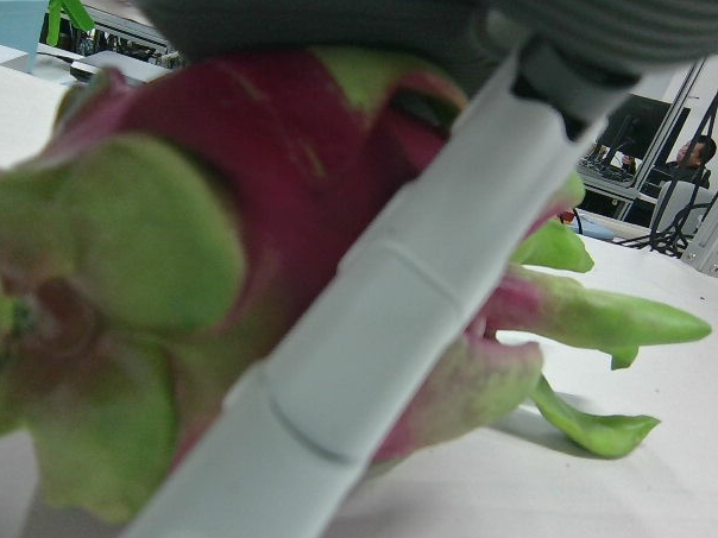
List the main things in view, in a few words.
Dragon fruit, white gripper finger, white table, person, cables

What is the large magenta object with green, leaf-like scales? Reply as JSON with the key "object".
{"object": "dragon fruit"}

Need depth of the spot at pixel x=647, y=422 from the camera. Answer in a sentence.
Relative to the camera, the spot at pixel x=647, y=422 sits at a depth of 8.3 inches.

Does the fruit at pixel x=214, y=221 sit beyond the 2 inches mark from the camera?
yes

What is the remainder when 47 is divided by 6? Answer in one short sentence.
The remainder is 5.

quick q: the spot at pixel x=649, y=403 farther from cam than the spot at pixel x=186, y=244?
yes

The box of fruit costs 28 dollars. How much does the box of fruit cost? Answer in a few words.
28 dollars

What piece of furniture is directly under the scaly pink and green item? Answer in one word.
Table

